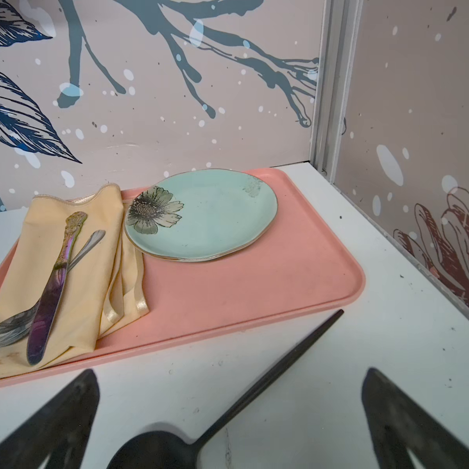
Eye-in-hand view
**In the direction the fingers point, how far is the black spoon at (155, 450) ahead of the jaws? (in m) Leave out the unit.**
0.027

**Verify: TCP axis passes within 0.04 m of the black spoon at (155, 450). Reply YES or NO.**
NO

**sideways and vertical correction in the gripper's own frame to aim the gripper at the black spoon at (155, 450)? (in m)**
0.047 to the left and 0.098 down

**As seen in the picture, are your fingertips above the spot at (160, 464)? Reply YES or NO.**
YES

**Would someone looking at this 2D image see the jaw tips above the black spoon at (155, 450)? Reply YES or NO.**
YES

